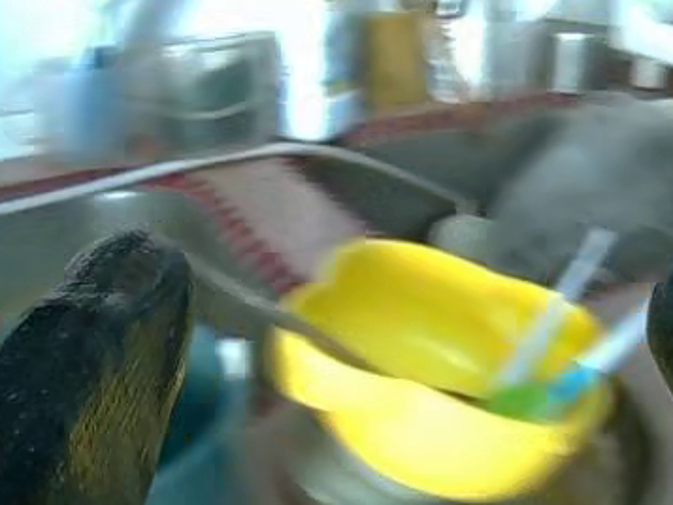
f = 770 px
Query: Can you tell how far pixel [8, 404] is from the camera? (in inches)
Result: About 2.5in
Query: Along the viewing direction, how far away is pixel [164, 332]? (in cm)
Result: About 9.1cm
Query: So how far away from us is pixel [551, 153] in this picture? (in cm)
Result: About 76.6cm
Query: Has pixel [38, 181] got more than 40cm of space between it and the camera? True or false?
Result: True
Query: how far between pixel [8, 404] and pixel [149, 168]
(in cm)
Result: About 55.9cm
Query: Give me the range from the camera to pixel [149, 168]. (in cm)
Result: About 60.5cm
